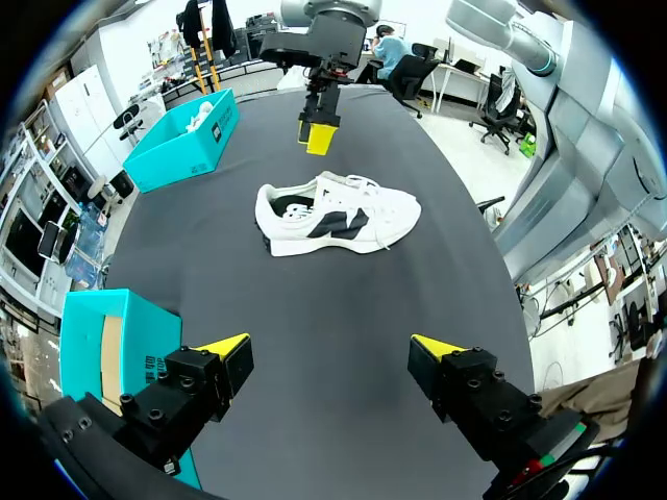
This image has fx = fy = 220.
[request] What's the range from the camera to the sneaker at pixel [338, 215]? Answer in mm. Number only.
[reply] 327
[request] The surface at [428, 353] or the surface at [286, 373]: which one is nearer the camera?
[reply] surface at [428, 353]
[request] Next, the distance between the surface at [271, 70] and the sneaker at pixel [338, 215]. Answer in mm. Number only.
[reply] 3234
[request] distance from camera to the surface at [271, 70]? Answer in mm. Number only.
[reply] 2168
